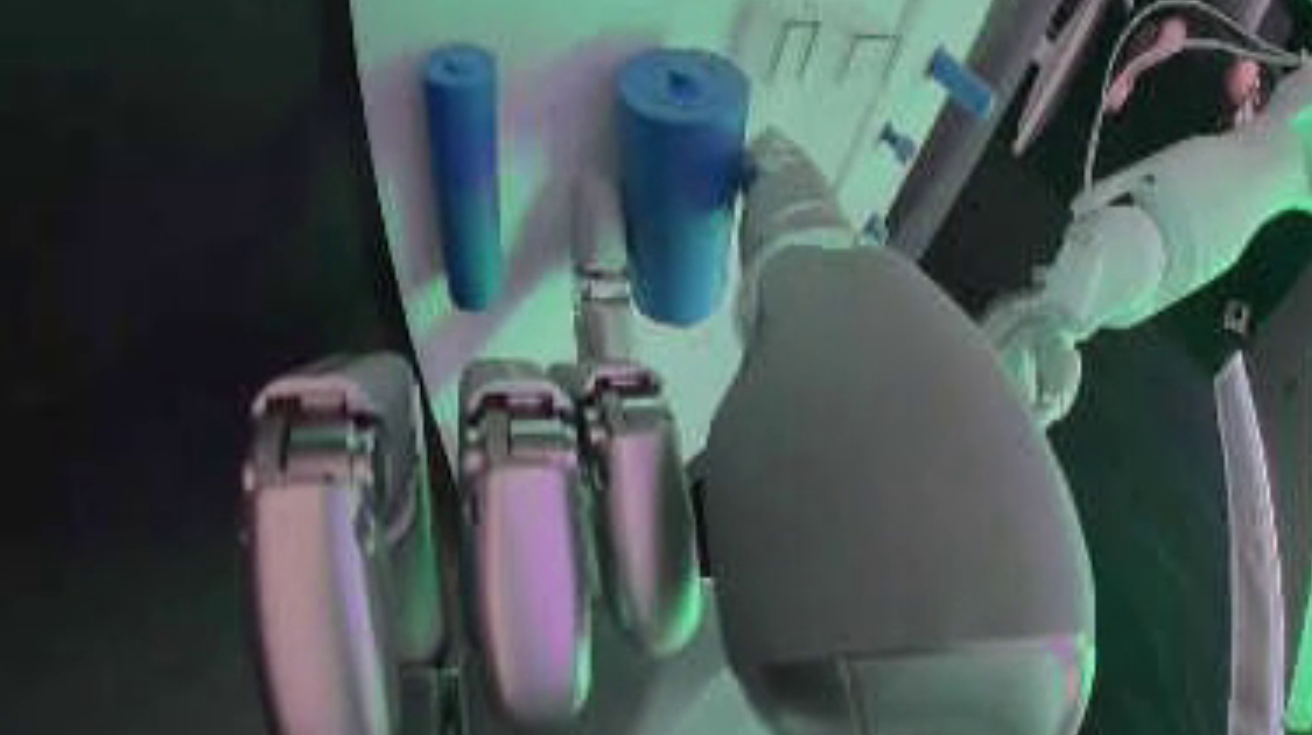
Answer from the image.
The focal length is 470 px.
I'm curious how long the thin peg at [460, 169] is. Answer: Roughly 4.8cm.
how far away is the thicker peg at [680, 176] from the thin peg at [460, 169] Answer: Roughly 5.2cm.
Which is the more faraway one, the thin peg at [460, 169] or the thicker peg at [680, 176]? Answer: The thicker peg.
